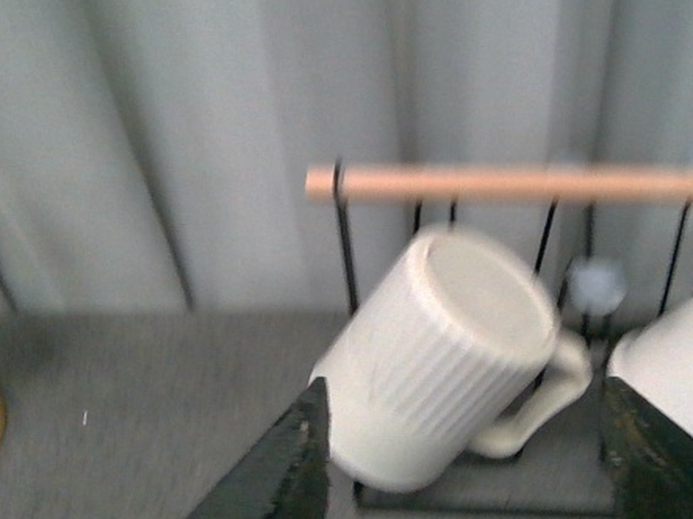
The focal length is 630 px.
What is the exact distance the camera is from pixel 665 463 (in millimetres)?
75

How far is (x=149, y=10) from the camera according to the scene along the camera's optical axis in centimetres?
36.4

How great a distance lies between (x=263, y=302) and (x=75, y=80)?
205 millimetres

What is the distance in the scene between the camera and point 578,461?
344mm

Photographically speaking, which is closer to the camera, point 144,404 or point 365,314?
point 365,314

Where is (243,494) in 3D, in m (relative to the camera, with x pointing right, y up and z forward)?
(-0.012, -0.027, 0.073)

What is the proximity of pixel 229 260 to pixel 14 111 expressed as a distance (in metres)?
0.168

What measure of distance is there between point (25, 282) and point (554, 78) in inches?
16.02

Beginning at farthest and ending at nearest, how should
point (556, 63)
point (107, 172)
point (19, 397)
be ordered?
point (19, 397) > point (107, 172) > point (556, 63)

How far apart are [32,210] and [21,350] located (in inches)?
4.56

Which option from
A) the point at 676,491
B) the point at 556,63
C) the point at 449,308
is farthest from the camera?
the point at 556,63

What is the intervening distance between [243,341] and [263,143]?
0.147 meters

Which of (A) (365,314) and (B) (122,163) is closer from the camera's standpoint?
(A) (365,314)

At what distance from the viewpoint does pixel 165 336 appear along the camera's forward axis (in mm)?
473

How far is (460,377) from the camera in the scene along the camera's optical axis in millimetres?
234

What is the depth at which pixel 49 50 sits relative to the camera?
36.2 cm

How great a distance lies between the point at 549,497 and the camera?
33.1 centimetres

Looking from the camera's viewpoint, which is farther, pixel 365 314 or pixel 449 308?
pixel 365 314

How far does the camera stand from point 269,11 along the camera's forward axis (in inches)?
13.26

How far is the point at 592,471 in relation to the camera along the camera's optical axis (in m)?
0.338

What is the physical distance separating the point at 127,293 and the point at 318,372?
248 millimetres

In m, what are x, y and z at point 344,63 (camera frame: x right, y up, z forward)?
(0.000, 0.112, 0.357)

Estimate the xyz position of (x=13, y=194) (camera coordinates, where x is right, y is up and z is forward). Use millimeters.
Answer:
(-215, 42, 423)
